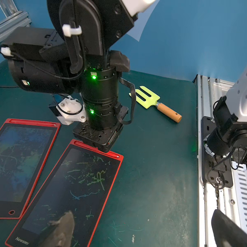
Looking at this frame, how far are the fingertips from the writing tablet located at 76,188, in inches?
10.1 inches.

left or right to line up w/ the green fork located at 147,97?
Right.

Tell me the distance from the camera to the green fork located at 147,97. In inches, please.
Roughly 17.7 inches.

